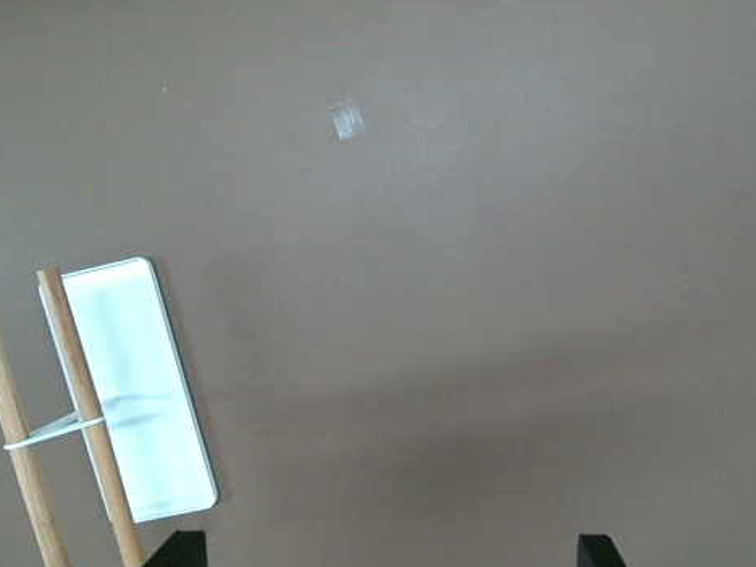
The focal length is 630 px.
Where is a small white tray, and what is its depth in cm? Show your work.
Pixel: (115, 299)
Edges: (106, 266), (177, 514)
Apparent size = √((177 − 106)² + (514 − 266)²) = 258 px
Physical size ≈ 23.9 cm
Distance from the camera = focal length × physical size ÷ apparent size = 630 × 23.9 ÷ 258 = 58.4 cm
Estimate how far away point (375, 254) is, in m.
0.551
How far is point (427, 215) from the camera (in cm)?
54.5
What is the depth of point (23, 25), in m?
0.536
